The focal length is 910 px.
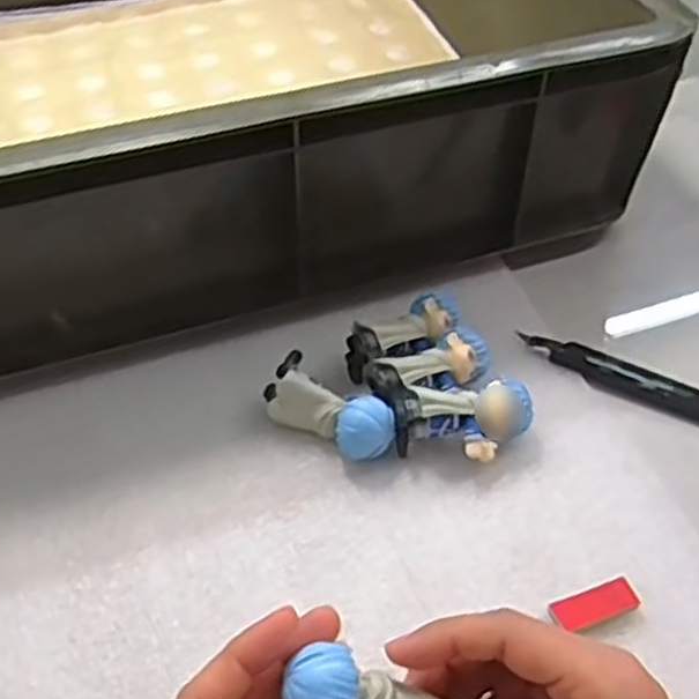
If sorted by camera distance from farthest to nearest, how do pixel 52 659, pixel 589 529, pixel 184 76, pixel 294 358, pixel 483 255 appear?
pixel 184 76, pixel 483 255, pixel 294 358, pixel 589 529, pixel 52 659

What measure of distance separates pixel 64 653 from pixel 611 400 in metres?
0.271

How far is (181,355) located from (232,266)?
5.2cm

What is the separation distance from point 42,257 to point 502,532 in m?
0.241

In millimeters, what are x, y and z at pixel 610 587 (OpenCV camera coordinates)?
(107, 97, 364)

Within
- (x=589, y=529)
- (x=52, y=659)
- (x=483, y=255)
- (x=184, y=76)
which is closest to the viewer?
(x=52, y=659)

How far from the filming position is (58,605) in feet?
1.200

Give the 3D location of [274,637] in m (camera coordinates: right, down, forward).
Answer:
(-0.024, 0.094, 0.292)

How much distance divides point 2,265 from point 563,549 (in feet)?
0.914

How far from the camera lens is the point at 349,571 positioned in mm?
376

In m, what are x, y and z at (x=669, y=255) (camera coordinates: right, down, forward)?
(0.185, -0.053, 0.526)

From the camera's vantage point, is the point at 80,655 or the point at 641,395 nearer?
the point at 80,655

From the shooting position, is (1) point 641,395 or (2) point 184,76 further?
(2) point 184,76

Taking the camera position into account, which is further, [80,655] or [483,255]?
[483,255]

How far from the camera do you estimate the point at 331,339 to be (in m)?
0.458

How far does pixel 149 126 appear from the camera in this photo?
38.4 centimetres

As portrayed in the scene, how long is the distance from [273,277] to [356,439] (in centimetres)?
10.2

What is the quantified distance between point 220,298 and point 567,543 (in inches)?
8.11

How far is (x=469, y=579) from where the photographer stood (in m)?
0.370

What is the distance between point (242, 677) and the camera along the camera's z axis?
11.24 inches

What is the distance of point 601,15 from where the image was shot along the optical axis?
488 millimetres

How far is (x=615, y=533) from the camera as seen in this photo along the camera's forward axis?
38.2 cm

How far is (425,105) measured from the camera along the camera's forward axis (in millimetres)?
417
